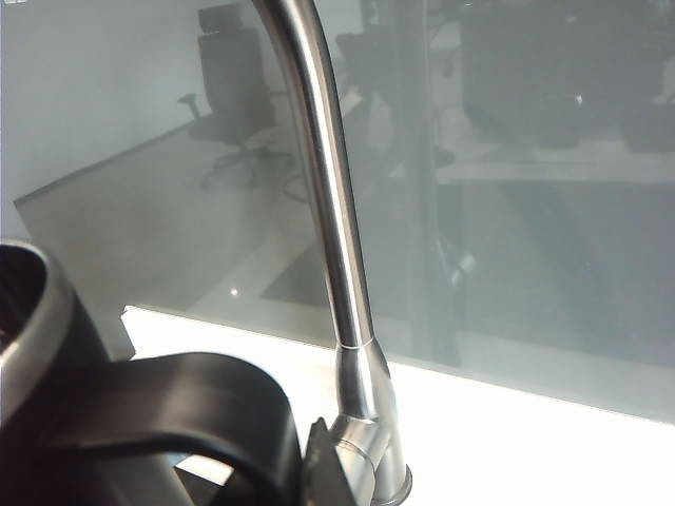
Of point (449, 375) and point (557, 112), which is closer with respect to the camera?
point (557, 112)

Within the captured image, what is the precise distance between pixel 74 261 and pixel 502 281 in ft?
1.591

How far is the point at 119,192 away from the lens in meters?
0.463

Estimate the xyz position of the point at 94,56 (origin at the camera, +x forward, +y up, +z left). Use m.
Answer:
(0.401, 0.162, 0.207)

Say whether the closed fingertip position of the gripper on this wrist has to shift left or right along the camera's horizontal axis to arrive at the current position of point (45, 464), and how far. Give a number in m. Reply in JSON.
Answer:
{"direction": "left", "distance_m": 0.034}

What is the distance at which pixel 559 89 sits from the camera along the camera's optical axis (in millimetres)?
254

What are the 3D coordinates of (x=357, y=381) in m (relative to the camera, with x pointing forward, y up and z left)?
(0.309, -0.084, -0.009)

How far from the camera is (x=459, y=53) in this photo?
0.268m

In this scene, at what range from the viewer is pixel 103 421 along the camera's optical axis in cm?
7.0

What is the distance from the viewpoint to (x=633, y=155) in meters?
0.253

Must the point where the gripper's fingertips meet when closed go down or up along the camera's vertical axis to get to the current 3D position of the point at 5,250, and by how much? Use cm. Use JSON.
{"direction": "up", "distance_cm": 3.7}

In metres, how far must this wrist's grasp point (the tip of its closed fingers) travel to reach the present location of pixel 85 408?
0.040

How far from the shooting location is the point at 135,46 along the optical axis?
37.7cm

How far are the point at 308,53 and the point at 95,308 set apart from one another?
0.487 meters

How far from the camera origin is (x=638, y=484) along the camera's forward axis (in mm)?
326

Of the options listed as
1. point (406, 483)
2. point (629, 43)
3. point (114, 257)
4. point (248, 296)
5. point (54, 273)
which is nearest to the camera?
point (54, 273)

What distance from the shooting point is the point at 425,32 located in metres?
0.271

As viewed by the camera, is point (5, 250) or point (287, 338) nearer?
point (5, 250)

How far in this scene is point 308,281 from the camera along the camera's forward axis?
15.92 inches

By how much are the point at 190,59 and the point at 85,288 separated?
13.73 inches

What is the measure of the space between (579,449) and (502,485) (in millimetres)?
61

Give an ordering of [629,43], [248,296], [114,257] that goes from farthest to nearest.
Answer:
[114,257] > [248,296] > [629,43]

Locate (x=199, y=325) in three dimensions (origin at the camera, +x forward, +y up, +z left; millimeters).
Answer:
(505, -77, 151)

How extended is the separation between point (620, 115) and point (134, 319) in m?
0.505

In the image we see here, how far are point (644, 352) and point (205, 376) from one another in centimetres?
31.2

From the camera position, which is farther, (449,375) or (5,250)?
(449,375)

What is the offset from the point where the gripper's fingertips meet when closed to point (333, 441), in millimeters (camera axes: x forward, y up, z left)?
(208, -83, -3)
